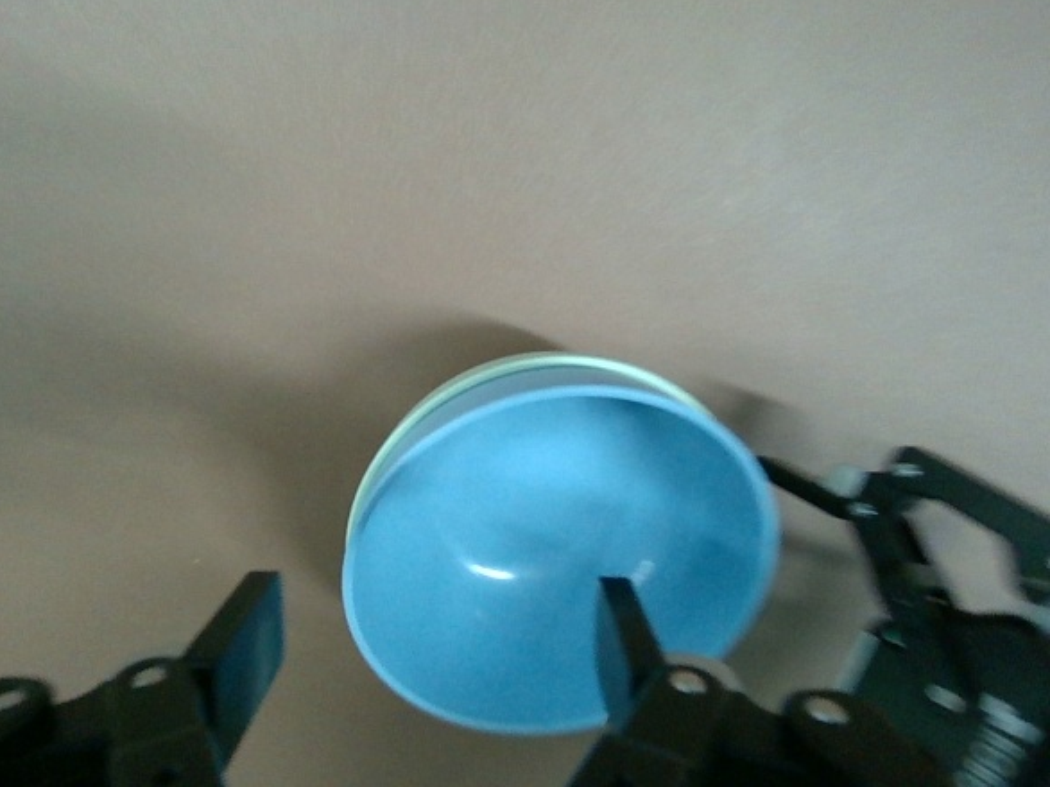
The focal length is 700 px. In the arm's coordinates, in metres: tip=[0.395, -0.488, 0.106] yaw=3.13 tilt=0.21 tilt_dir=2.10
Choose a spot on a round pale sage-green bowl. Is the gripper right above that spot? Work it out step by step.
Round pale sage-green bowl: at (441, 415)
Where the gripper would land: (425, 467)
Error right in the image ≈ 0.004 m
Error up in the image ≈ 0.040 m
Image right, in the arm's axes = (cos(yaw), sin(yaw)) = (cos(3.13), sin(3.13)) = (-1.000, 0.012)
Image up, in the arm's axes = (-sin(yaw), cos(yaw)) = (-0.012, -1.000)
Move = error right · image right + error up · image up = 0.004 · (-1.000, 0.012) + 0.040 · (-0.012, -1.000) = (-0.004, -0.040) m
New position = tip + move = (0.395, -0.488) + (-0.004, -0.040) = (0.391, -0.528) m
Length of the move = √((-0.004)² + (-0.040)²) = 0.040 m
Lined up (within 0.02 m)? 0.040 ≥ 0.02, so no
